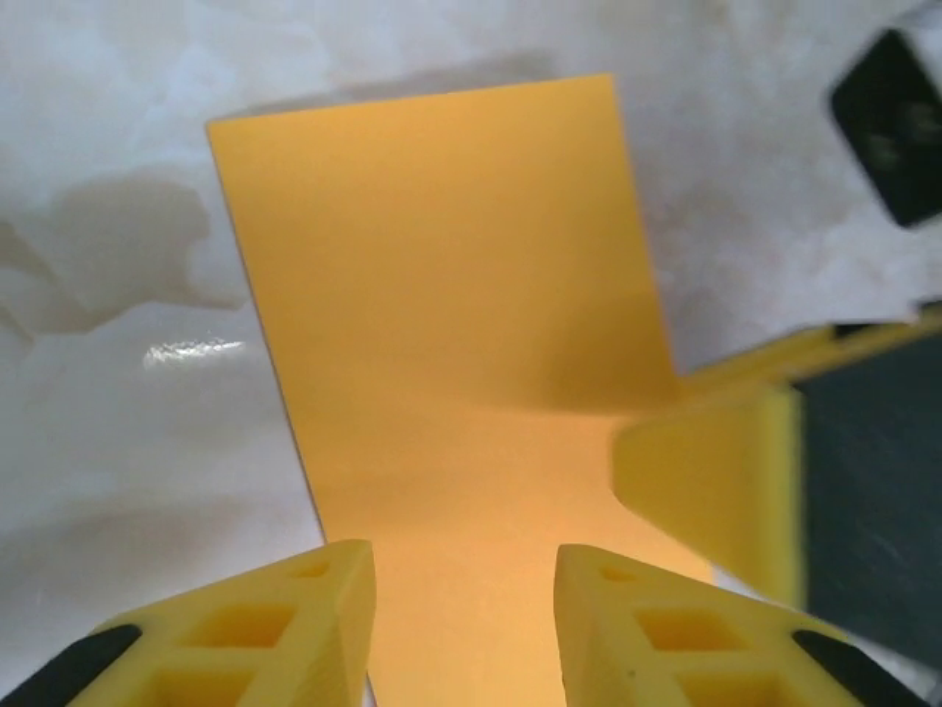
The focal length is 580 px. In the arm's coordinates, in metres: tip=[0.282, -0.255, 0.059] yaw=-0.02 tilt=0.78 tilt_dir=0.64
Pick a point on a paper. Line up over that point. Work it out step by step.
Paper: at (446, 254)
Where the gripper would land: (343, 510)
Gap right in the picture ≈ 0.026 m
Gap up in the picture ≈ 0.060 m
Picture right, in the arm's axes = (cos(yaw), sin(yaw)) = (cos(-0.02), sin(-0.02)) = (1.000, -0.020)
Picture up, in the arm's axes = (-sin(yaw), cos(yaw)) = (0.020, 1.000)
Move = gap right · picture right + gap up · picture up = 0.026 · (1.000, -0.020) + 0.060 · (0.020, 1.000) = (0.027, 0.059) m
Target = tip + move = (0.282, -0.255) + (0.027, 0.059) = (0.309, -0.196) m
Distance to move = √(0.027² + 0.059²) = 0.065 m
Lined up already (within 0.02 m)? 0.065 ≥ 0.02, so no
